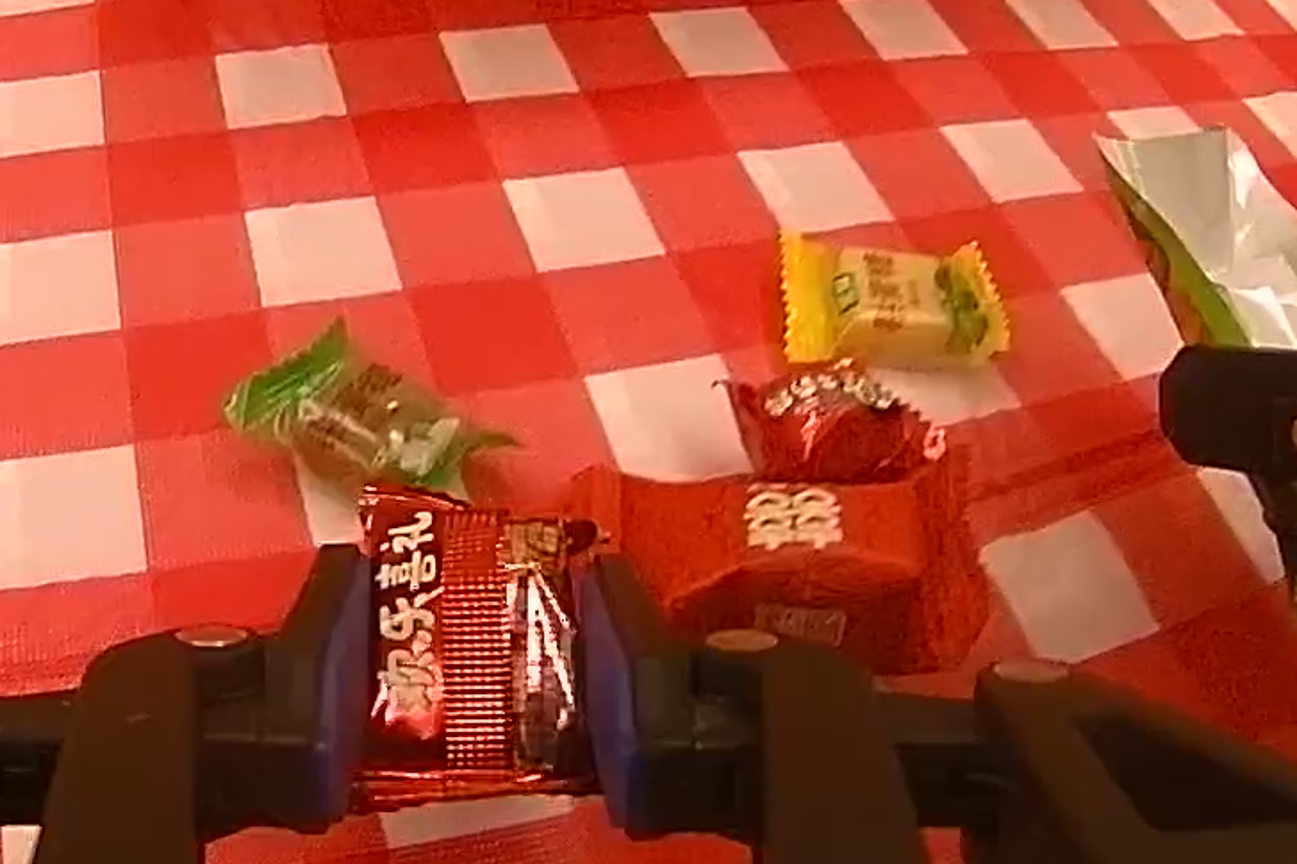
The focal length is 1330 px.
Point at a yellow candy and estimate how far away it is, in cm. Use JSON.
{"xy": [891, 302], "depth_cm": 24.9}
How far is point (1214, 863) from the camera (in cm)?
6.2
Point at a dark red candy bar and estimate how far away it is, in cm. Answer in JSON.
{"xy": [459, 656], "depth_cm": 13.7}
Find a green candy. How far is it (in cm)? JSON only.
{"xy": [359, 418], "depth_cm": 21.8}
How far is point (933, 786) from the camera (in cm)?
9.1
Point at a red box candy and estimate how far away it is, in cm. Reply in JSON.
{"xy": [796, 566], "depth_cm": 17.9}
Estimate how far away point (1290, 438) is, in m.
0.159
